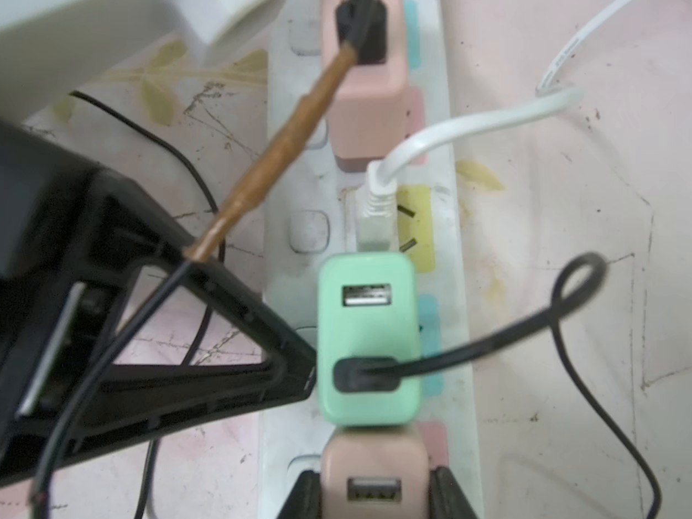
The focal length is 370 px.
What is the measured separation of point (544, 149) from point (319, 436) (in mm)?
163

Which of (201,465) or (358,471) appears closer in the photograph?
(358,471)

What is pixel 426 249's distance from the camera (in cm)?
14.5

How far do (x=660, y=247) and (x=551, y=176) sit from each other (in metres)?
0.059

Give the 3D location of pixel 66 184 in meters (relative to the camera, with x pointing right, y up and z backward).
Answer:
(-0.051, 0.013, -0.073)

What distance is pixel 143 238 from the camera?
0.306 feet

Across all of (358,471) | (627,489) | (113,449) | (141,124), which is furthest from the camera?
(141,124)

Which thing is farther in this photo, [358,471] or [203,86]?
[203,86]

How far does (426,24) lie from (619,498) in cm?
20.9

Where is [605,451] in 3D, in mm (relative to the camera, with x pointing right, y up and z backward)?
(110, -76, -147)

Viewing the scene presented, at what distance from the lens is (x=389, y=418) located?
3.17 inches

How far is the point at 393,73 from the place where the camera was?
0.115 m

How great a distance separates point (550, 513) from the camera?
0.142 metres

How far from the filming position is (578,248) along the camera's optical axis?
0.169m

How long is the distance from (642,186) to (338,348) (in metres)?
0.179

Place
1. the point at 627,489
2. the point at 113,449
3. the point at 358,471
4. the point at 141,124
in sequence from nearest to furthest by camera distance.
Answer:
the point at 358,471 < the point at 113,449 < the point at 627,489 < the point at 141,124

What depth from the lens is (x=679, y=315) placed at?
0.521 feet

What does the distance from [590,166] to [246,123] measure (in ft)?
0.566

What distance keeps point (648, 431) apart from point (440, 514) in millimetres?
140

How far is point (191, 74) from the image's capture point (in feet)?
0.668

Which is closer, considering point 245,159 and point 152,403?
point 152,403

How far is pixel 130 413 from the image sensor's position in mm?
95

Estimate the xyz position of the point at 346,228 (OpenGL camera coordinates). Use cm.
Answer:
(0.1, 1.1, -14.7)
